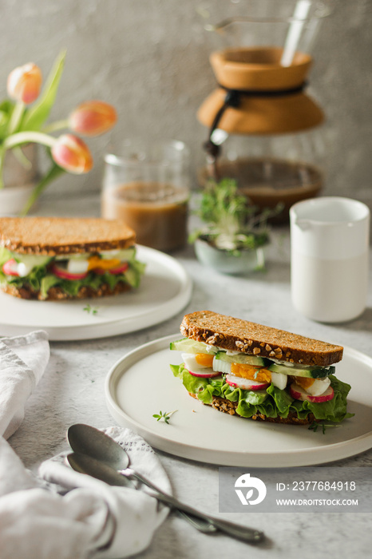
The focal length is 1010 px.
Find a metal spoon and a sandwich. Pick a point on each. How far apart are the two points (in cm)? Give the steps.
Metal spoon: pixel (121, 461), depth ≈ 64.5 cm
Sandwich: pixel (259, 371), depth ≈ 68.4 cm
Offset across the image ≈ 10.6 cm
Depth offset = 68.4 - 64.5 = 3.9 cm
Distance = sqrt(offset across the image^2 + depth offset^2) = sqrt(10.6^2 + 3.9^2) = 11.3 cm
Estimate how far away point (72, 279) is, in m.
0.871
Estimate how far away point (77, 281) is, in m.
0.873
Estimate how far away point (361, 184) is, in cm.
121.2
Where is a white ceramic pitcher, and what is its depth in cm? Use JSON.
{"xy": [330, 257], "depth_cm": 81.3}
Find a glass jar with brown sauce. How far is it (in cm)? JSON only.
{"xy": [149, 192], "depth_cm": 99.3}
